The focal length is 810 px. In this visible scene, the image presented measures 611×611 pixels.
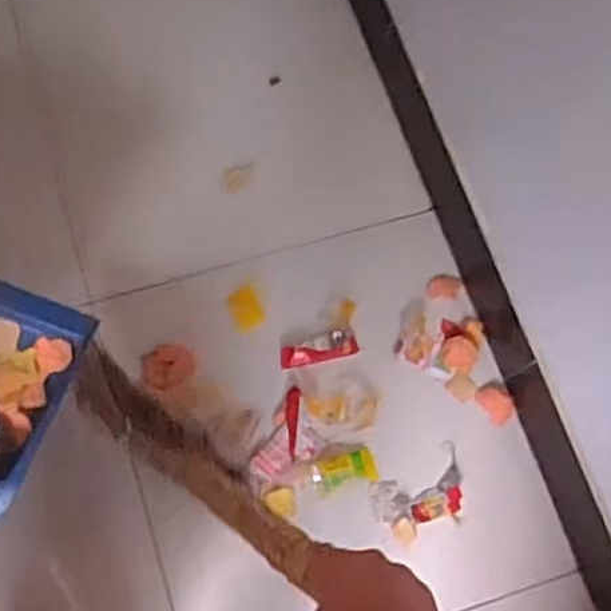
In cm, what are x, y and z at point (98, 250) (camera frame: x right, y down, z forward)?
(-33.9, -9.0, 130.2)

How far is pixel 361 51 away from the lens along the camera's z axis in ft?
4.866

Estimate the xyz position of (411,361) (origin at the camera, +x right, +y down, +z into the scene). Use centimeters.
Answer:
(16.9, 9.0, 132.0)

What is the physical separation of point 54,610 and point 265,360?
1.578 feet

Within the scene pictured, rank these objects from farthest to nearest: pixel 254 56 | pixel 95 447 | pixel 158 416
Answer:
pixel 254 56 > pixel 95 447 > pixel 158 416

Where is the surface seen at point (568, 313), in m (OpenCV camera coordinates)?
(0.345, 0.011, 1.096)

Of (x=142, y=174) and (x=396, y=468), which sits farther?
(x=142, y=174)

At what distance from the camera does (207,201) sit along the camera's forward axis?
137.1 cm

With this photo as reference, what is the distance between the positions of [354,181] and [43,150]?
0.528 meters

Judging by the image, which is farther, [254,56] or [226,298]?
[254,56]

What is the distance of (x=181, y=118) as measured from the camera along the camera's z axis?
1.447 metres

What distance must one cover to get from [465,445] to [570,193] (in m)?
0.441

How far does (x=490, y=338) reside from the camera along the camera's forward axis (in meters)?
1.359

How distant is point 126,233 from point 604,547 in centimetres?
87.1

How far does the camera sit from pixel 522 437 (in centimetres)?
130.7

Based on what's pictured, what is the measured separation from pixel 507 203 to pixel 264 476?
53.7 centimetres

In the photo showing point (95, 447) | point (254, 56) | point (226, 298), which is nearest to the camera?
point (95, 447)

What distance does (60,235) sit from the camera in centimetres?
128.9

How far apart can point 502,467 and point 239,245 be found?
545 millimetres

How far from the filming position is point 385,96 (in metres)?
1.441

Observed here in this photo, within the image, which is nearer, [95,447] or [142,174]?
[95,447]

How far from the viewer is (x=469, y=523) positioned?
124.6cm

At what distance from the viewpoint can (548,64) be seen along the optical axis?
1.047 metres
